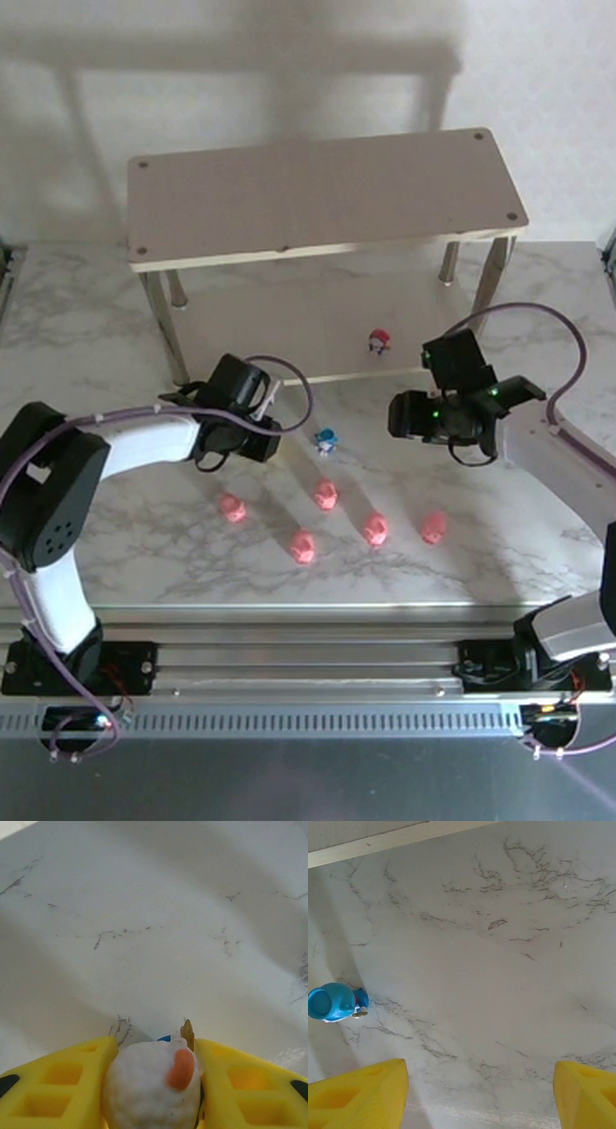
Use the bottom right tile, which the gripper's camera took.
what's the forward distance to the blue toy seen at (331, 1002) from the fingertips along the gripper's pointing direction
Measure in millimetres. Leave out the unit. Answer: 81
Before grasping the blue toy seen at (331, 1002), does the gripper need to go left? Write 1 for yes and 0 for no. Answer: 1
